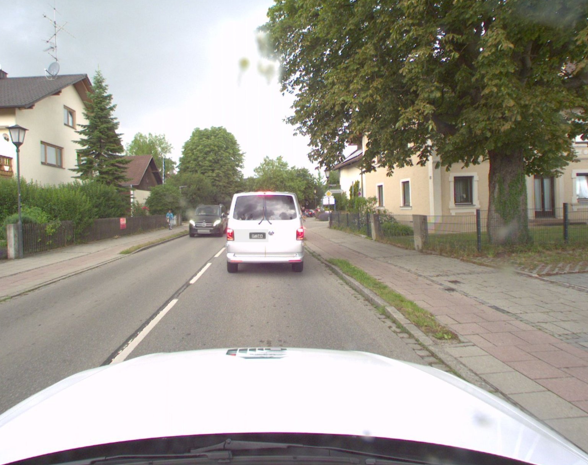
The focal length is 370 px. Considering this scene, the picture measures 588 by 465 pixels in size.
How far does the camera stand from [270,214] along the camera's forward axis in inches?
334

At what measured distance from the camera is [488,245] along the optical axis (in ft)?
33.3

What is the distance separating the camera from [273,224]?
8452mm

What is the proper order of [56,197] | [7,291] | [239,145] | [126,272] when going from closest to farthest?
[7,291]
[126,272]
[56,197]
[239,145]

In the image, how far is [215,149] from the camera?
5435cm

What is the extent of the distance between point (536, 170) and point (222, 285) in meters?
8.84

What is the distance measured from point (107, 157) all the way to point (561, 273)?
22.6 meters

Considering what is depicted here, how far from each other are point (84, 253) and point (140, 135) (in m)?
43.0

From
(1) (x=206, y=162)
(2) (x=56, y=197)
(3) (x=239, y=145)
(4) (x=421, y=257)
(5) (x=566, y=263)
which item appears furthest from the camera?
(3) (x=239, y=145)

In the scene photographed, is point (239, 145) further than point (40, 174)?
Yes

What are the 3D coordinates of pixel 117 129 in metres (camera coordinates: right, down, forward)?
(-11.46, -6.52, 22.33)

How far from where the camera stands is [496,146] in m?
10.0

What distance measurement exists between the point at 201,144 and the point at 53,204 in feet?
141

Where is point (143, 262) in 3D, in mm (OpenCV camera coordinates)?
(-4599, 883, 10796)

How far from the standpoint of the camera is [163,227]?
2833 cm

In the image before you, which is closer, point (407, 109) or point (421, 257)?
point (407, 109)

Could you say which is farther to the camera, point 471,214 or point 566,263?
point 471,214

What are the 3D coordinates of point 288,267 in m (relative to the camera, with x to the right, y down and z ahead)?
(-0.19, 0.79, 8.69)

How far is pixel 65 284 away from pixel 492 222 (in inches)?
426

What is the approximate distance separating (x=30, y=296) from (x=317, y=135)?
8.12m

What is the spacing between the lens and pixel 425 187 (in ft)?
62.7

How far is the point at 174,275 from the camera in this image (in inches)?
339

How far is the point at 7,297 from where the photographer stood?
20.8ft
